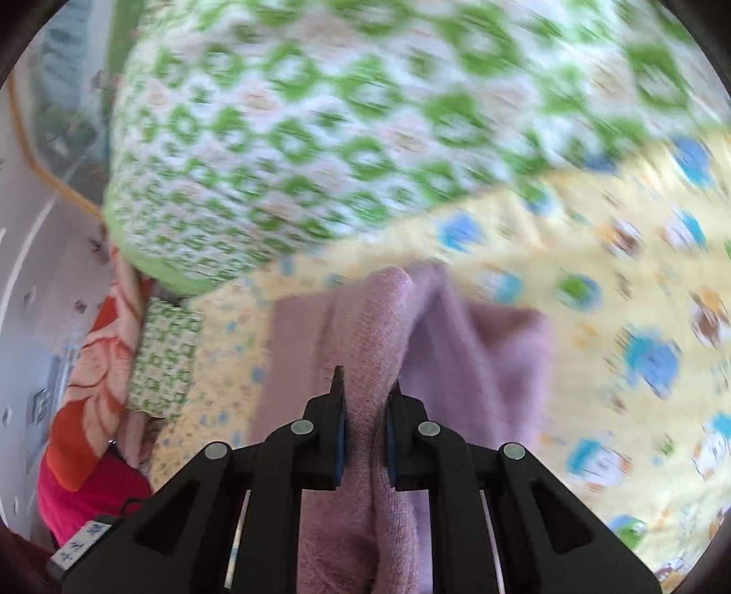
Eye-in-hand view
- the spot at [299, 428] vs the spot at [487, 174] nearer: The spot at [299, 428]
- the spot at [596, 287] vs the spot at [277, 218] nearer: The spot at [596, 287]
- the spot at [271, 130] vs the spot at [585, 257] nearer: The spot at [585, 257]
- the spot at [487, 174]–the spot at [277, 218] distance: 24 cm
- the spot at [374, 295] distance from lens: 14 cm
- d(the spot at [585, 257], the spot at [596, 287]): 2 cm
